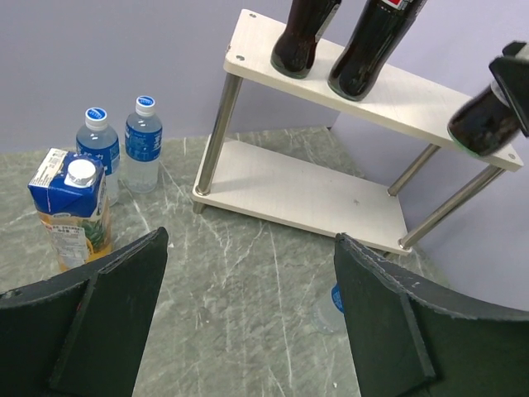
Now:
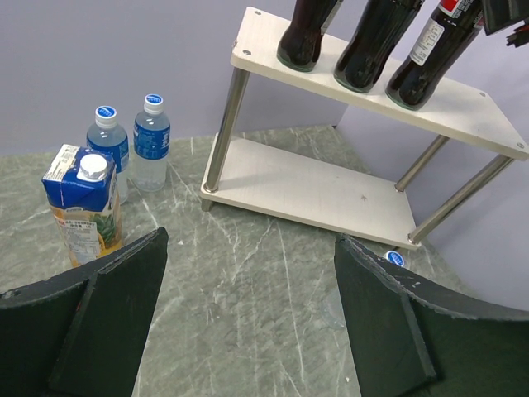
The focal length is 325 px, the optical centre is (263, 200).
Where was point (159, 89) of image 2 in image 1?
[151, 91]
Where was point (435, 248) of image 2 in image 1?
[426, 253]
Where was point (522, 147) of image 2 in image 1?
[514, 158]
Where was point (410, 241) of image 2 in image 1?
[401, 246]
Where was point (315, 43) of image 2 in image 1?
[309, 51]
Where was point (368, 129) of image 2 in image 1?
[362, 132]
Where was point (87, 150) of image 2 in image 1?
[75, 155]
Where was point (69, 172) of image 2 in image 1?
[56, 178]
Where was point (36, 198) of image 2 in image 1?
[25, 198]
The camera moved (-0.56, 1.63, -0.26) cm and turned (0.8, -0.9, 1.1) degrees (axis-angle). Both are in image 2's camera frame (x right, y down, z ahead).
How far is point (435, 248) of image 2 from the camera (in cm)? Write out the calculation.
In image 1: (426, 253)
Lens distortion: small
With the camera's turn undone = (426, 253) rotated by (-0.8, 0.9, -1.1) degrees = (434, 255)
Shift in y = 255 - 248 = 7 px, too small to triangulate
Estimated depth ~ 83.0 cm
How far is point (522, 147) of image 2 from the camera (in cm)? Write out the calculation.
In image 1: (514, 158)
Lens distortion: small
With the camera's turn undone = (514, 158) rotated by (-0.8, 0.9, -1.1) degrees = (521, 157)
Shift in y = 157 - 147 = 10 px
Pixels from centre = 157 - 200 = -43 px
Depth = (focal length * move down - pixels from centre * move ahead) / shift = (325 * 1.63 - (-43) * (-0.26)) / 10 = (529.75 - 11.18) / 10 = 518.57 / 10 = 51.9 cm
